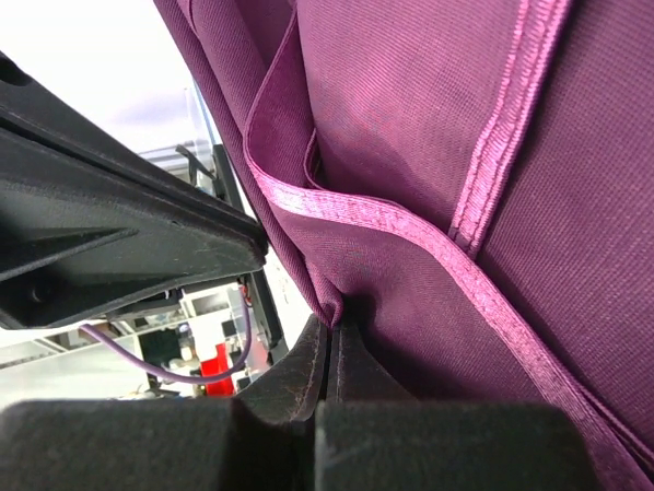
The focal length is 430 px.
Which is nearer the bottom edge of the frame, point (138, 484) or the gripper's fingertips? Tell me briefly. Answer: Point (138, 484) is closer to the bottom edge than the gripper's fingertips.
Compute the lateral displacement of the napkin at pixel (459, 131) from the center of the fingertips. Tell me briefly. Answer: My estimate is 0.9 inches to the right.
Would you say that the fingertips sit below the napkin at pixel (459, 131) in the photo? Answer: Yes.
